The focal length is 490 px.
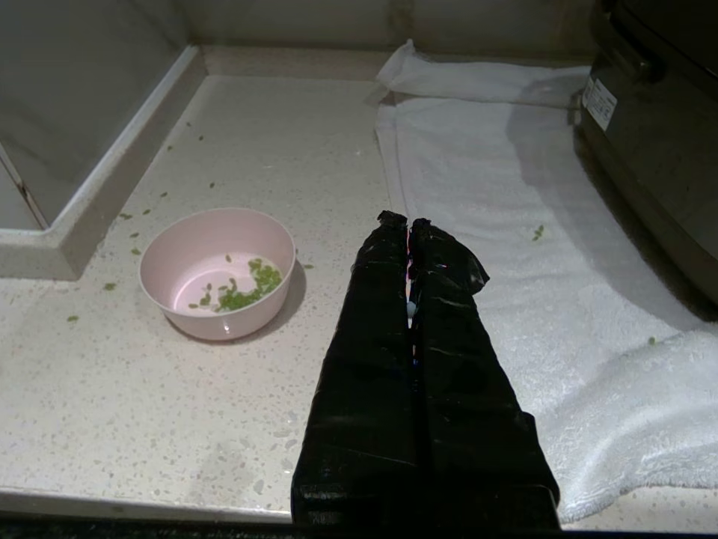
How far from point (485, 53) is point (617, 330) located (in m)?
0.461

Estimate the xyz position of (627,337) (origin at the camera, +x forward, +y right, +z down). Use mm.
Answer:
(375, 209, 53)

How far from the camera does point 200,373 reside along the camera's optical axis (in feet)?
1.177

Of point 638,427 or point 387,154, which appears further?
point 387,154

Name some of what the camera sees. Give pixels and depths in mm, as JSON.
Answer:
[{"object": "bowl", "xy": [218, 273], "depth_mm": 423}]

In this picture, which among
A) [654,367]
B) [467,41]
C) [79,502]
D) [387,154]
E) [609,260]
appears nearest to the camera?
[79,502]

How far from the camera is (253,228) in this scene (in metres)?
0.423

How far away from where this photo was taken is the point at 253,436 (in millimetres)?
324

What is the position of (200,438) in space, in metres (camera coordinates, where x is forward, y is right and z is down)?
(0.323, -0.105, 0.113)

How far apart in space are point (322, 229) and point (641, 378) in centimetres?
29.1

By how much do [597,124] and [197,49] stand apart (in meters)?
0.525

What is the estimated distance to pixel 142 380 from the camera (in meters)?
0.353

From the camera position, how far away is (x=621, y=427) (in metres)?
0.320

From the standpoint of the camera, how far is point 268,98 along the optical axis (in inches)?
25.75

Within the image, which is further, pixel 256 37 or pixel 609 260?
pixel 256 37

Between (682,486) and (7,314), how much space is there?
0.509 metres

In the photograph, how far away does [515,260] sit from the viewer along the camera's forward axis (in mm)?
437

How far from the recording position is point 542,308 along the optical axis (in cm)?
39.8
